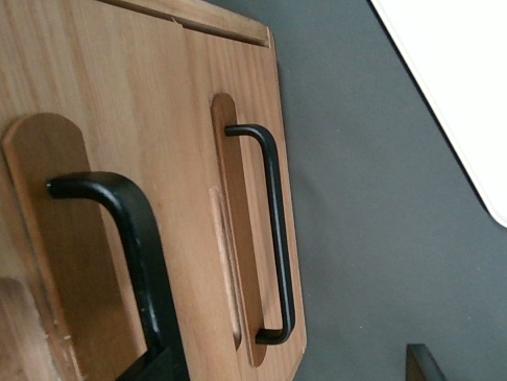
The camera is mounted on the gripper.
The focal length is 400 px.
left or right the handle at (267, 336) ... Left.
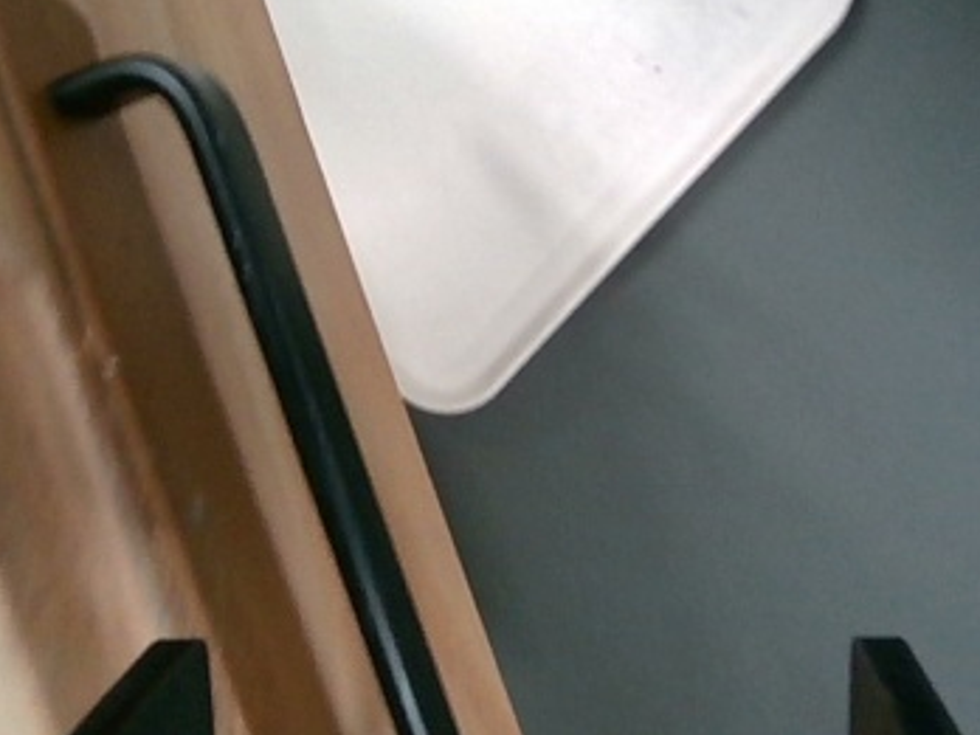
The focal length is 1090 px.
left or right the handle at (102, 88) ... Left.
